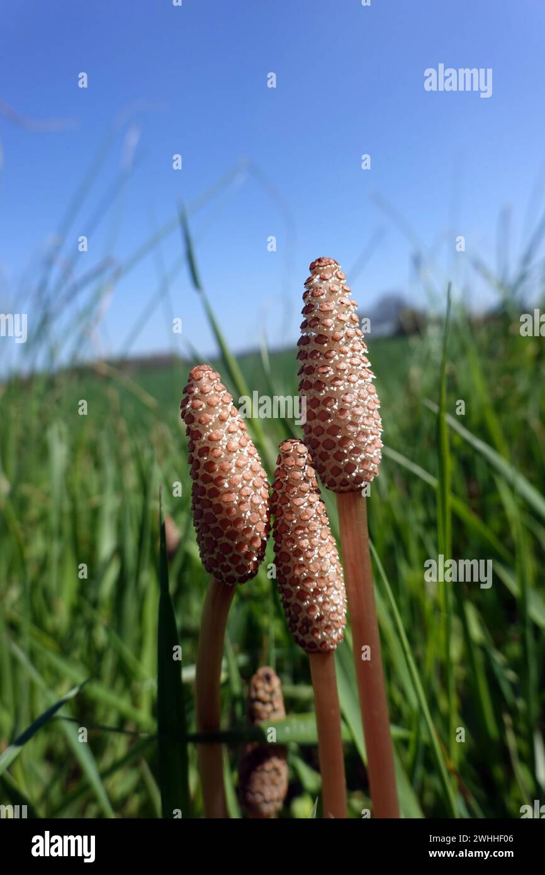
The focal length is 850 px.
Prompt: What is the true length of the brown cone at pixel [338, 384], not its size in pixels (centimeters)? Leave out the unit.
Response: 3.2

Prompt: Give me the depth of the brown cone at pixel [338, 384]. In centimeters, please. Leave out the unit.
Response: 11.5

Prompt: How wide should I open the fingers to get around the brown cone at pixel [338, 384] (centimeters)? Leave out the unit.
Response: 1.0

